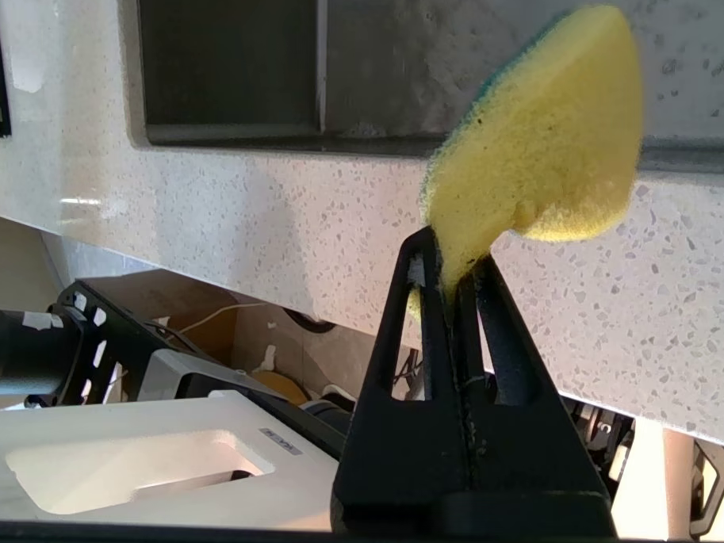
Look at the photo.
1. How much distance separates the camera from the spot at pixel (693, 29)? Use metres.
0.338 m
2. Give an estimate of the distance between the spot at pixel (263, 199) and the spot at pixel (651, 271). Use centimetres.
23.6 cm
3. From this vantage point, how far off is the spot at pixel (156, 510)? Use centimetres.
25.6 cm
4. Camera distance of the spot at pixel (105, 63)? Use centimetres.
45.3 cm
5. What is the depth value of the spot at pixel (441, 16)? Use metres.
0.471 m
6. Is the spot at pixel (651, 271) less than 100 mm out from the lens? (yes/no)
no
